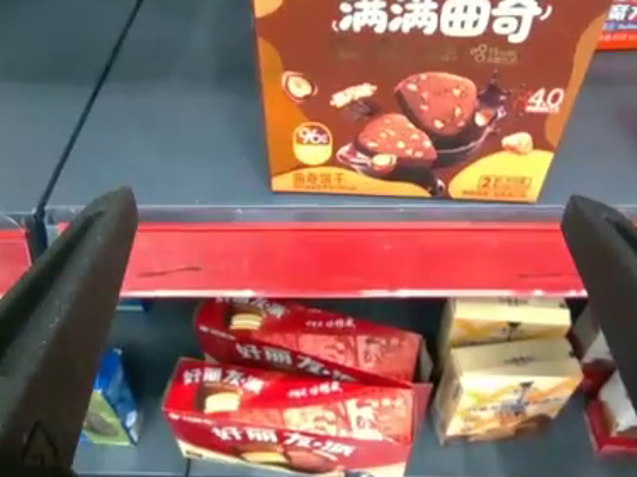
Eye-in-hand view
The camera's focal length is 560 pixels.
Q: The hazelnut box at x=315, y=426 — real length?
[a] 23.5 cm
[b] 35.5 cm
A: a
